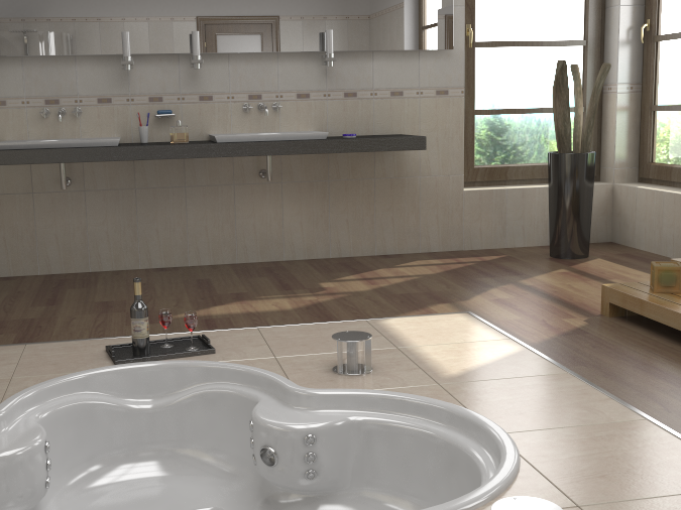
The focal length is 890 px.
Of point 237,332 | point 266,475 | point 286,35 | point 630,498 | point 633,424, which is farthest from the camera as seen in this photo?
point 286,35

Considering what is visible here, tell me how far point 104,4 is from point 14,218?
1372mm

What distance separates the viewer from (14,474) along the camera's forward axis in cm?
271

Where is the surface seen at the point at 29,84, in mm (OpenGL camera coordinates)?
(-1827, 1006, -5199)

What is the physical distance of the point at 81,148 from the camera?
15.9 ft

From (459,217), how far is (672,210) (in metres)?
1.30

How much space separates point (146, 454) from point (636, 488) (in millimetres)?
1838

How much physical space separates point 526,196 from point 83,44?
9.80 feet

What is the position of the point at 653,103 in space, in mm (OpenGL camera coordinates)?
(2057, 1000, -5996)

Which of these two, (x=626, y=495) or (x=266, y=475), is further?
(x=266, y=475)

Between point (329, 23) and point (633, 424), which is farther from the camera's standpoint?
point (329, 23)

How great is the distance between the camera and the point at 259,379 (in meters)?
3.24

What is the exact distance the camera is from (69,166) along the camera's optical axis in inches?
209

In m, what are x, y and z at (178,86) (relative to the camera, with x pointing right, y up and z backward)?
(-0.99, 1.02, -5.40)

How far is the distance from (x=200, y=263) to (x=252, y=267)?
354 millimetres

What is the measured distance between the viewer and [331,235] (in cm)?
576

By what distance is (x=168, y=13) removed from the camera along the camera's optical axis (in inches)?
206

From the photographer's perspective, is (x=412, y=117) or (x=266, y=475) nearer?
(x=266, y=475)

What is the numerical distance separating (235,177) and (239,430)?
257cm

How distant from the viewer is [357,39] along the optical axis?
5523 mm

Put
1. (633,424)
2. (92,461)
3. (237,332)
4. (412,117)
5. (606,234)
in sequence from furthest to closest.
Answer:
(606,234), (412,117), (237,332), (92,461), (633,424)

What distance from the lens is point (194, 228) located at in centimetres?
555

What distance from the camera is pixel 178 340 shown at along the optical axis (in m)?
3.76
